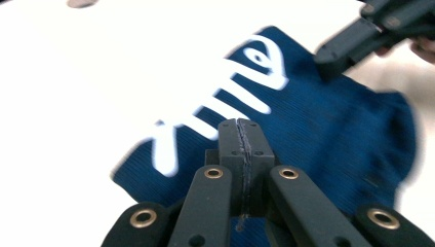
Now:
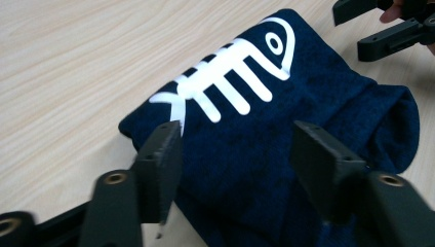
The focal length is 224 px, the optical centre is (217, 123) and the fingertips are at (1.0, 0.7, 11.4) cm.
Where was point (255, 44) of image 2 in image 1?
[241, 62]
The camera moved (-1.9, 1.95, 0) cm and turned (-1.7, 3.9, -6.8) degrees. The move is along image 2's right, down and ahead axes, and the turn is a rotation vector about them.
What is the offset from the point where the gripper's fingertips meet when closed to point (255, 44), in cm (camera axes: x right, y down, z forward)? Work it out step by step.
Same point in image 1: (241, 62)
Lens distortion: small
Without the rotation = (241, 62) rotated by (1.7, -3.9, 6.8) degrees = (233, 58)
Parallax in x = 233 - 255 = -22 px
Pixels from centre = 233 - 217 = 16 px
Depth = (focal length * move right - pixels from centre * move ahead) / parallax = (224 * (-1.9) - 16 * 0) / (-22) = (-425.6 - 0) / (-22) = -425.6 / (-22) = 19.3 cm
Right of the camera = (x - centre x) * depth / focal length = (255 - 217) * 19.3 / 224 = 3.3 cm
Down from the camera = (y - centre y) * depth / focal length = (44 - 123) * 19.3 / 224 = -6.8 cm
From the fingertips = (right, down, depth) - fingertips = (3.3, -6.8, 19.3) - (1.0, 0.7, 11.4) = (2.3, -7.5, 7.9) cm
Would the fingertips close on that exact spot? no
